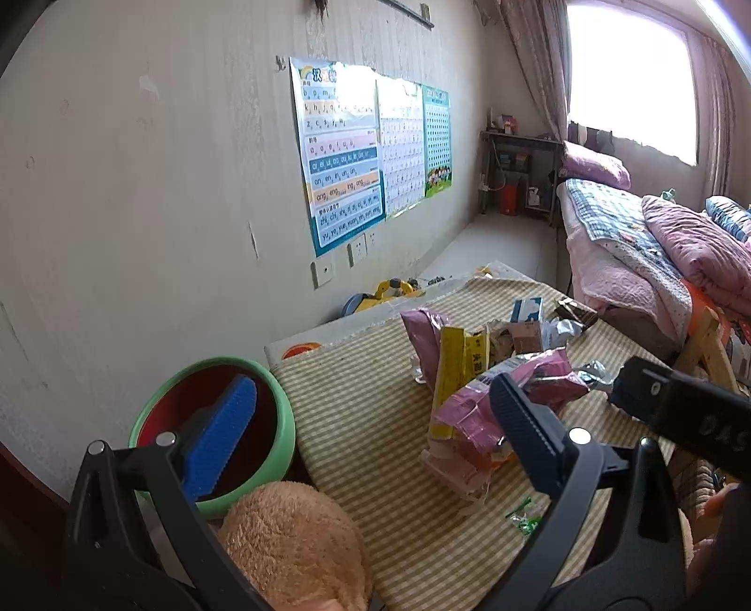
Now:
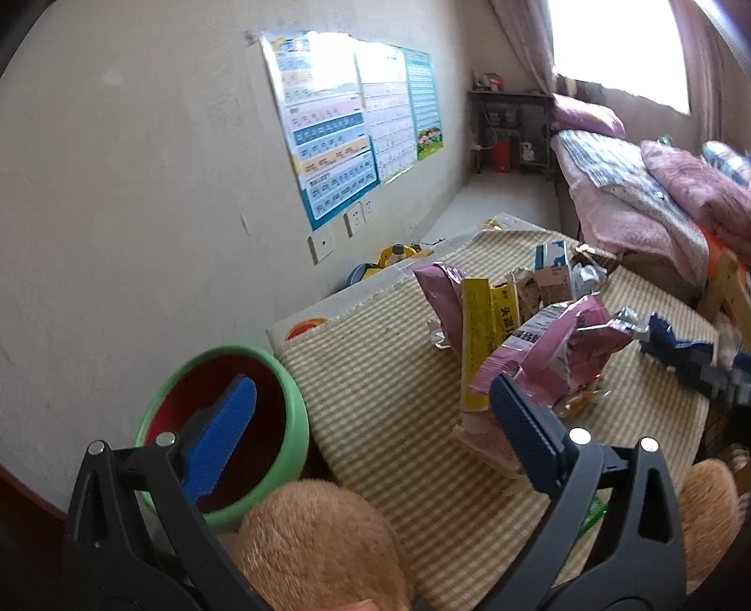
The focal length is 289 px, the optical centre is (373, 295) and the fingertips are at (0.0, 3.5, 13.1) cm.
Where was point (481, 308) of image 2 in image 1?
[454, 353]
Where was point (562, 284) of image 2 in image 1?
[533, 337]
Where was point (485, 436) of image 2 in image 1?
[448, 461]
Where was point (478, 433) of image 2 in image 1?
[442, 458]
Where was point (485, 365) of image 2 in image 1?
[449, 401]
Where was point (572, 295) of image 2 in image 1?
[542, 347]
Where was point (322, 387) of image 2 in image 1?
[311, 404]
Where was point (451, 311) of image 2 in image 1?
[430, 352]
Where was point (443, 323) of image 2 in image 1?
[422, 362]
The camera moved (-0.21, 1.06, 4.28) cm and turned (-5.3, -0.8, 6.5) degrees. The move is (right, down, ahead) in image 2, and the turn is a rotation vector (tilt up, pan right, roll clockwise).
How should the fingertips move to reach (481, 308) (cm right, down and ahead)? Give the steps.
In image 1: (454, 353)
Lens distortion: too large to triangulate
Estimated depth ~ 22.6 cm
Right of the camera ~ 8.9 cm
Down from the camera ~ 1.1 cm
Offset = (right, down, depth) - fingertips = (8.9, 1.1, 22.6) - (0.0, 3.5, 13.1) = (8.9, -2.4, 9.5) cm
Is that point where the fingertips would close? no
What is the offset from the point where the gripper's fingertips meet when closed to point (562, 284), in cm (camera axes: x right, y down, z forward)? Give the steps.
In image 1: (533, 337)
Lens distortion: too large to triangulate
Estimated depth ~ 24.6 cm
Right of the camera ~ 19.0 cm
Down from the camera ~ -1.1 cm
Offset = (right, down, depth) - fingertips = (19.0, -1.1, 24.6) - (0.0, 3.5, 13.1) = (19.0, -4.6, 11.5) cm
Is that point where the fingertips would close? no
